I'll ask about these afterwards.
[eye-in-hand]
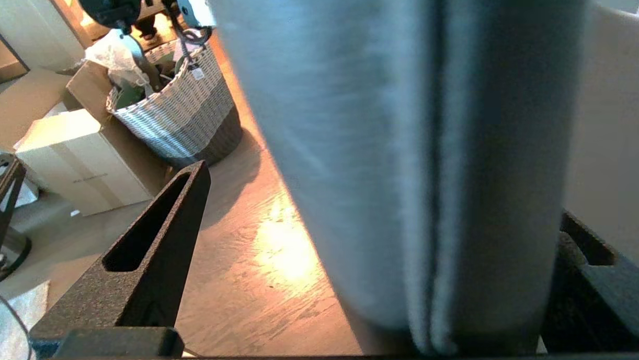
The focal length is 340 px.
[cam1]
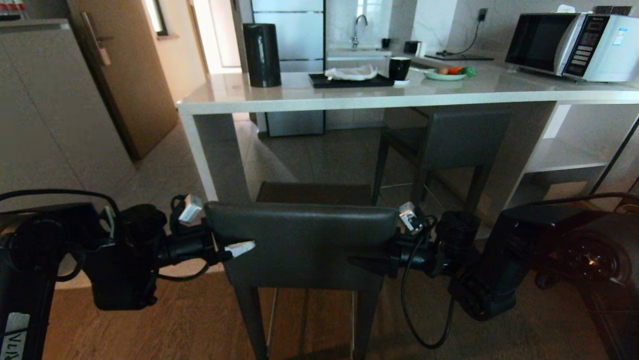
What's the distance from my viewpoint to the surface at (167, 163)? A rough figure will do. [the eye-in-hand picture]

126 centimetres

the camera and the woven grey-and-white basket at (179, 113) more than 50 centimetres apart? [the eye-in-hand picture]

yes

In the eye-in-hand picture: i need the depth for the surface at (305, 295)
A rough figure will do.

84 centimetres

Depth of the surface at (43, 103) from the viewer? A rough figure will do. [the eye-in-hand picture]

117 centimetres

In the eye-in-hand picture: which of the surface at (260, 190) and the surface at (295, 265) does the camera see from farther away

the surface at (260, 190)

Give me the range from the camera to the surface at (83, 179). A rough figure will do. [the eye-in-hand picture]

110 centimetres

